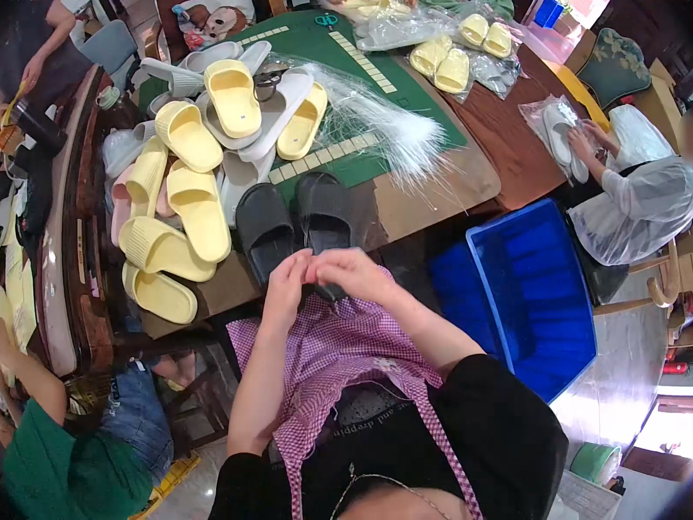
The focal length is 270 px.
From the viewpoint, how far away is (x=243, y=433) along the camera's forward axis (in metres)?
0.31

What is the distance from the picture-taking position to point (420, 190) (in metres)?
0.58

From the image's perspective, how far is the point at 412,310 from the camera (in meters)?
0.37

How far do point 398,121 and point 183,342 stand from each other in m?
1.15

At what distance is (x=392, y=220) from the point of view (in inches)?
22.32

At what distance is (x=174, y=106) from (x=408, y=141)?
57.6 cm

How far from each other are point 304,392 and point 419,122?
654mm

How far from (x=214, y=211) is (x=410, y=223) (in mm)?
418

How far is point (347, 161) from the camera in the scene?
57.7 centimetres

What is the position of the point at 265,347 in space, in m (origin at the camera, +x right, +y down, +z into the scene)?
(-0.119, 0.129, 0.364)

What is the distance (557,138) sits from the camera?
651 millimetres

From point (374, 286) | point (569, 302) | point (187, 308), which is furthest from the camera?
point (569, 302)

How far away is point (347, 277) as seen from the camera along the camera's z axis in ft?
1.19

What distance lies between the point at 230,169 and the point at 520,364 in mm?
1298

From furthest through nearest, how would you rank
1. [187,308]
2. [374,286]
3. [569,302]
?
[569,302] > [187,308] > [374,286]

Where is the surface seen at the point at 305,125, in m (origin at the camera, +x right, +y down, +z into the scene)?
(-0.096, -0.319, 0.570)

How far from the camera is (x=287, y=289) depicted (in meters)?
0.39

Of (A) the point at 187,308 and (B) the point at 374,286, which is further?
(A) the point at 187,308

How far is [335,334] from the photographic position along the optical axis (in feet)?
1.81

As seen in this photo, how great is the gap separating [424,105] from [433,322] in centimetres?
59.9

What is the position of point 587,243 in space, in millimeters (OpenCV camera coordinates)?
(825, -55, 624)
